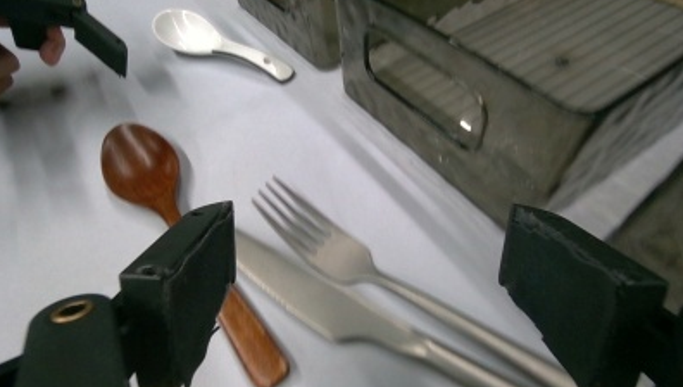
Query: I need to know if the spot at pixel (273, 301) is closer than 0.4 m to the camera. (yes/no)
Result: Yes
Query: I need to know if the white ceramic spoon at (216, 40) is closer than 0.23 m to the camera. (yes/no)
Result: No
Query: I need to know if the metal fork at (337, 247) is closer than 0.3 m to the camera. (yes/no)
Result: Yes
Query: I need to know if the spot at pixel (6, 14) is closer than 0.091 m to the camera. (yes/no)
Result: No
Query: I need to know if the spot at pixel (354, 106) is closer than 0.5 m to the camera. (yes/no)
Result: Yes
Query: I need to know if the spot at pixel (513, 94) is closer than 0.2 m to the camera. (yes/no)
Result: Yes
